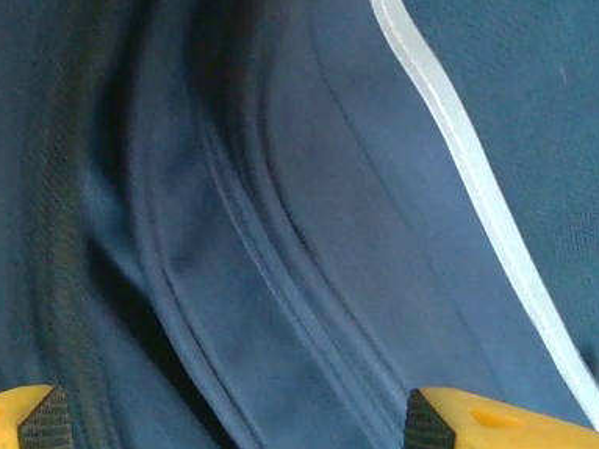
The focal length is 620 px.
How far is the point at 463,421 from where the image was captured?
0.270 feet

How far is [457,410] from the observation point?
86 mm

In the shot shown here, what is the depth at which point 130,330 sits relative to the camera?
5.95 inches

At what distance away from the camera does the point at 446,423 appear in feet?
0.27

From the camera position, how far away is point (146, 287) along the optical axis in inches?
5.85
